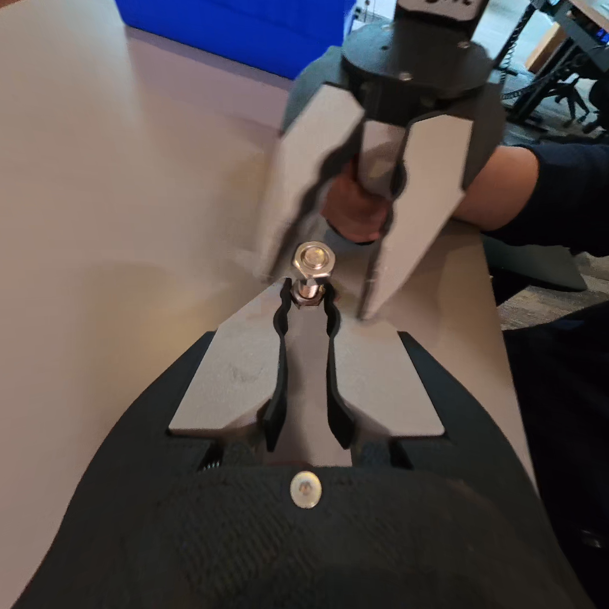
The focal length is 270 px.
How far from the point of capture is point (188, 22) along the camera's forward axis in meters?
0.331

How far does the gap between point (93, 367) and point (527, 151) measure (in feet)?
1.305

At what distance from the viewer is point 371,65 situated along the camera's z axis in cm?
12.5

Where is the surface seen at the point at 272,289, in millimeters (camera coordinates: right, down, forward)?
(-14, -7, 120)

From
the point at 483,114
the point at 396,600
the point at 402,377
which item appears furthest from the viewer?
the point at 483,114

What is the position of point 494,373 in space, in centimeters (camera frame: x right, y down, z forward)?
(14.8, 5.5, 20.4)

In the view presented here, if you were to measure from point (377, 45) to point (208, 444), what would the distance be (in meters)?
0.185

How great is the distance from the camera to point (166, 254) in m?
0.200

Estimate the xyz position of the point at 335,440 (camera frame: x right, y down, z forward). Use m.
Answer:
(0.019, 0.084, 0.161)

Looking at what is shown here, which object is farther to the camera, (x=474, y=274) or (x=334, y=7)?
(x=334, y=7)

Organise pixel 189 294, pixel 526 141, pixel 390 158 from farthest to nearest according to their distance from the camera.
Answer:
pixel 526 141, pixel 189 294, pixel 390 158

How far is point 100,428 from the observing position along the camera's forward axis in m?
0.143

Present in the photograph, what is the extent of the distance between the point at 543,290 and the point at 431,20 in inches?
68.42

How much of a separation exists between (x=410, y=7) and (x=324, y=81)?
6.2 cm

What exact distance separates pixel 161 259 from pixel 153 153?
0.122 m

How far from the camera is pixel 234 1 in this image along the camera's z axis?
30.4 cm

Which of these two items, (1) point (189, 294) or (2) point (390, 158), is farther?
(1) point (189, 294)

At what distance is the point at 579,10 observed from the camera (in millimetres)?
1722

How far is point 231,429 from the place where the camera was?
6.4 centimetres

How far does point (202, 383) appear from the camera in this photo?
76 mm

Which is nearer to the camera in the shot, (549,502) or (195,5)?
(549,502)

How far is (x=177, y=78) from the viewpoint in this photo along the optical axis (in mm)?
314

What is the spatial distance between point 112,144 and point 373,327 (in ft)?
0.954
